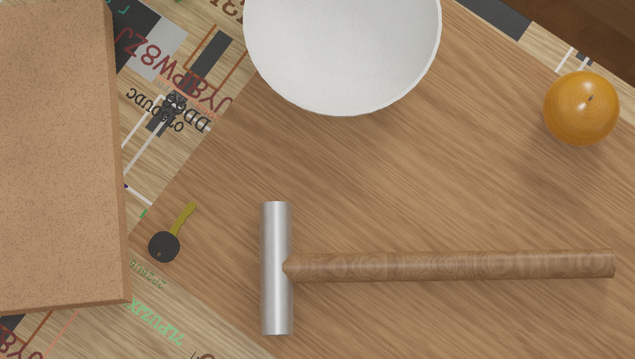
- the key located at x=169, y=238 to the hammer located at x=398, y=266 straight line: 20 centimeters
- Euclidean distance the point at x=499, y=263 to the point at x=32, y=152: 40 centimeters
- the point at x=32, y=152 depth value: 89 centimeters
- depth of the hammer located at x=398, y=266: 89 centimeters
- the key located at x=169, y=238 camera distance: 92 centimeters
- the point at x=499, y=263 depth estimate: 89 centimeters
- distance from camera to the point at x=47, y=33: 91 centimeters
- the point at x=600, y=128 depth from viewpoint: 89 centimeters
